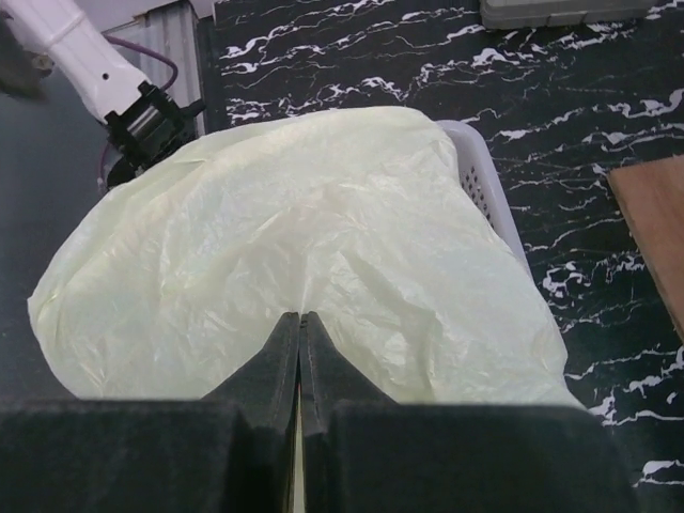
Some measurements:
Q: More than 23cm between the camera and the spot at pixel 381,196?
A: No.
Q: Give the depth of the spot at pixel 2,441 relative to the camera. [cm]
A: Maybe 3.0cm.
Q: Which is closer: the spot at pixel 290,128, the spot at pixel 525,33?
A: The spot at pixel 290,128.
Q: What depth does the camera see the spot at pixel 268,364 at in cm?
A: About 9.6cm from the camera.
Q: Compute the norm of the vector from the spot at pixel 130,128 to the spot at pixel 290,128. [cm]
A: ~33.7cm
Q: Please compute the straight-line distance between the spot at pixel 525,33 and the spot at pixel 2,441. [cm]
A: My estimate is 72.3cm.
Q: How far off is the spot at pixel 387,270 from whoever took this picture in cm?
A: Its depth is about 15.8cm.
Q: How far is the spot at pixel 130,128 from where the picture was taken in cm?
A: Roughly 47.0cm.
